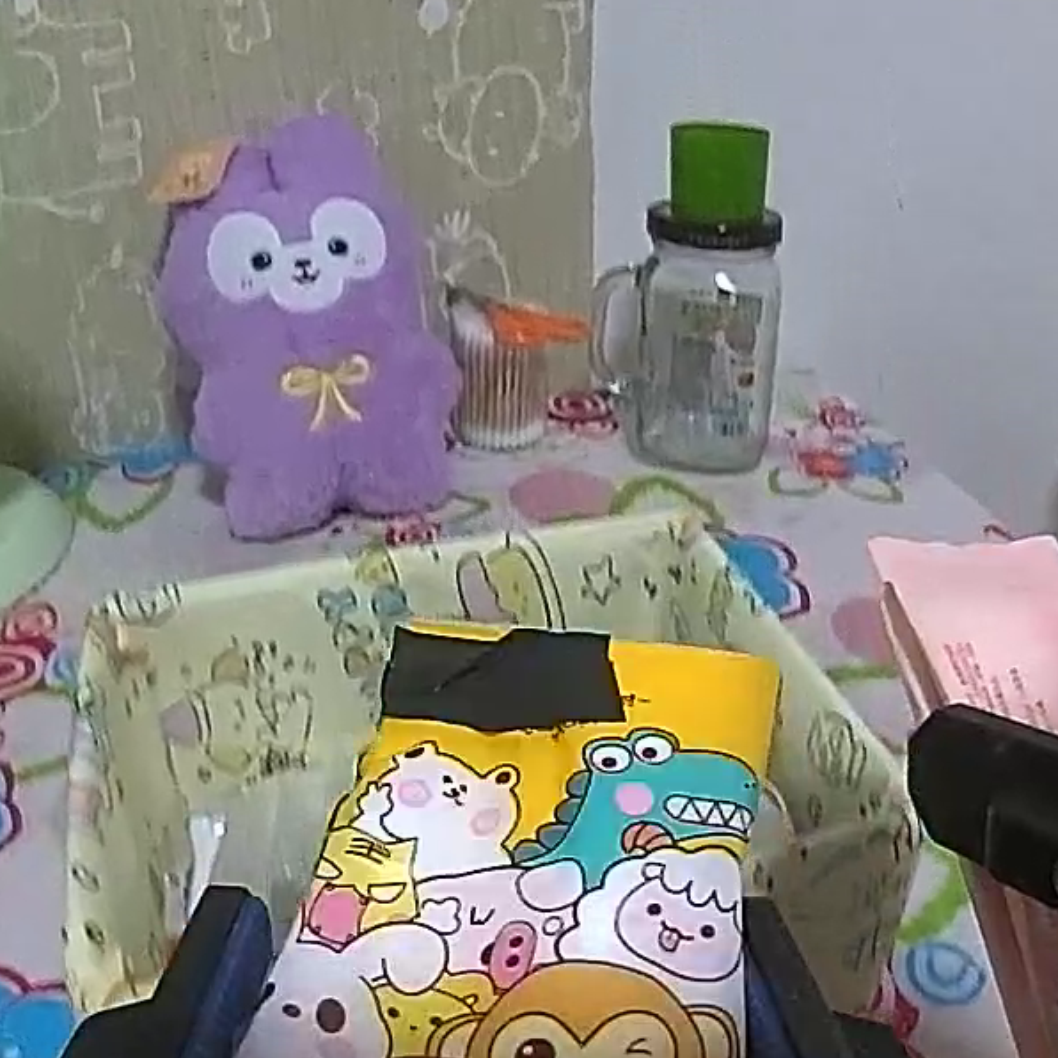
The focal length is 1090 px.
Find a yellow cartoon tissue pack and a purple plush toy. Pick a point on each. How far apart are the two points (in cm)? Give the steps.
Yellow cartoon tissue pack: pixel (538, 936), depth ≈ 10.6 cm
Purple plush toy: pixel (307, 350), depth ≈ 51.5 cm
Difference in the image plane ≈ 18.9 cm
Depth difference = 51.5 - 10.6 = 40.9 cm
Straight-line distance = sqrt(difference in the image plane^2 + depth difference^2) = sqrt(18.9^2 + 40.9^2) = 45.1 cm
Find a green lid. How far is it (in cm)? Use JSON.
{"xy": [719, 173], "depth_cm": 50.7}
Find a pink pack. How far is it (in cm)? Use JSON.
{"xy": [1000, 615], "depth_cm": 15.3}
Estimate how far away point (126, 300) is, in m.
0.594
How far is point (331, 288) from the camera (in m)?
0.519
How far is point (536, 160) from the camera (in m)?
0.609
